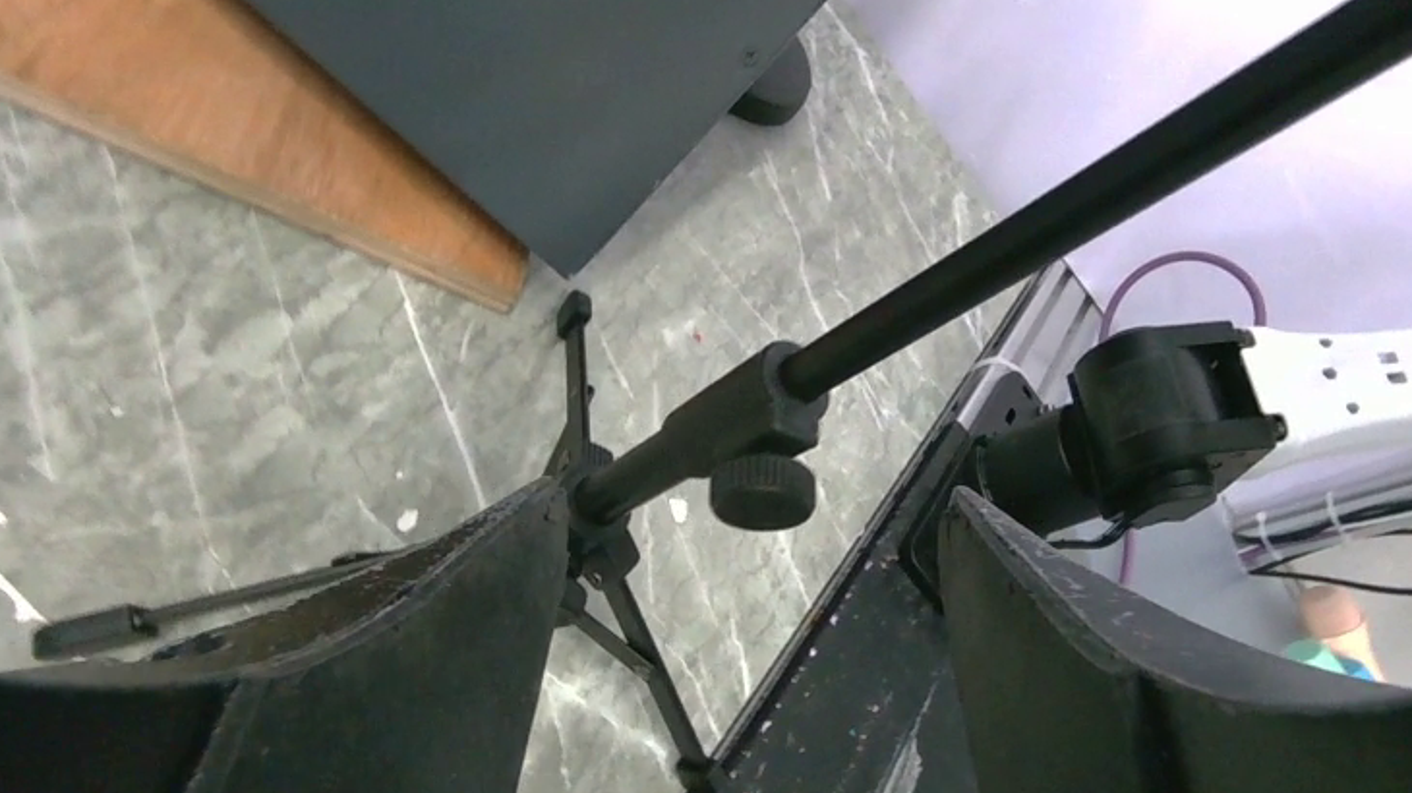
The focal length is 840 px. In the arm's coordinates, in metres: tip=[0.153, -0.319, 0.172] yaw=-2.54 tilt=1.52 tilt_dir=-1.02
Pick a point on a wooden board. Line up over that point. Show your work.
Wooden board: at (115, 39)
Spot straight below the gripper: (417, 688)
Error right in the picture ~ -0.144 m
Error up in the picture ~ 0.163 m
Picture right, in the arm's axes = (cos(yaw), sin(yaw)) = (cos(-2.54), sin(-2.54)) = (-0.824, -0.566)
Picture up, in the arm's axes = (-sin(yaw), cos(yaw)) = (0.566, -0.824)
Move = error right * picture right + error up * picture up = -0.144 * (-0.824, -0.566) + 0.163 * (0.566, -0.824) = (0.211, -0.053) m
New position = tip + move = (0.153, -0.319) + (0.211, -0.053) = (0.364, -0.372) m
Length of the move = sqrt(0.211**2 + (-0.053)**2) = 0.218 m
Lined up before moving (within 0.02 m)? 0.218 >= 0.02, so no
